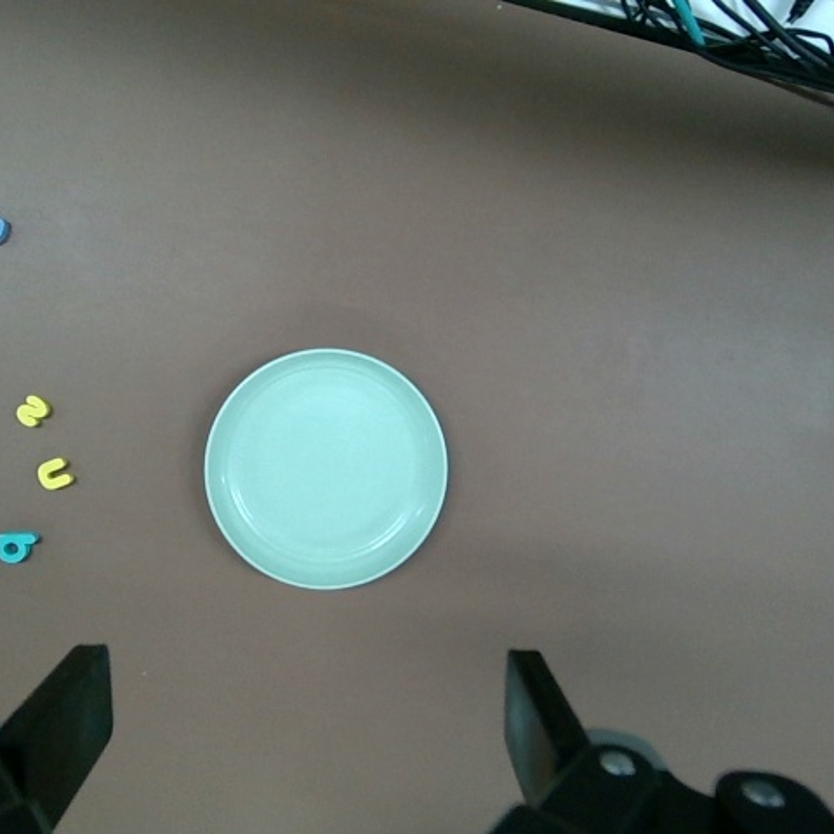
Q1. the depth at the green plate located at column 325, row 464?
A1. About 22.4 inches.

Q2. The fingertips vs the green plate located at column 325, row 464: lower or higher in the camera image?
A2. Lower.

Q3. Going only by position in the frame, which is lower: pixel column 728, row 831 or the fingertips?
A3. Pixel column 728, row 831.

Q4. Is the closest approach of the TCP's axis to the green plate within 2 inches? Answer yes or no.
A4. Yes.

